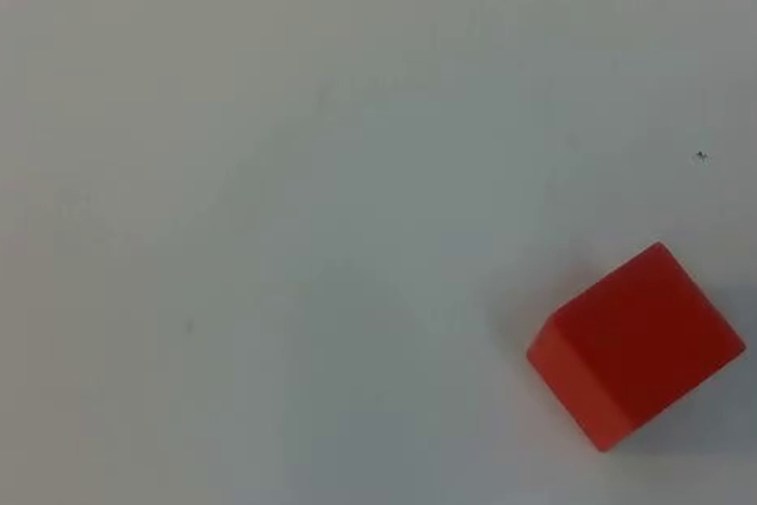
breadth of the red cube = 0.063 m
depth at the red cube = 0.330 m
